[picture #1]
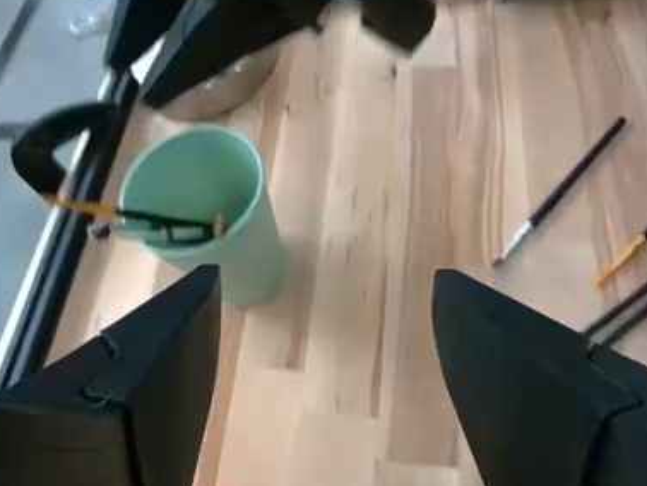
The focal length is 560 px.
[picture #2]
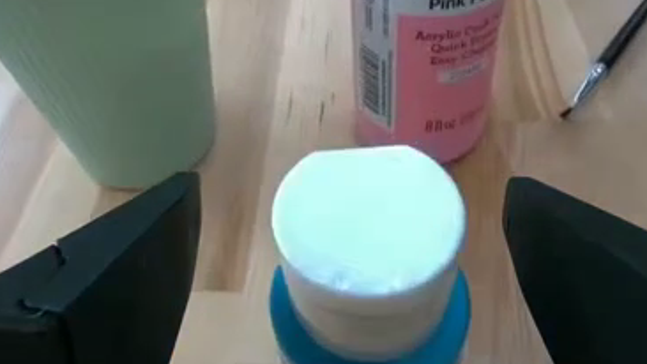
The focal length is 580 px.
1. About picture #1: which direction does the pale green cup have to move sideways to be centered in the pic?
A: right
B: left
A
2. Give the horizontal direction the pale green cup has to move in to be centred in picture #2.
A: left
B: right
B
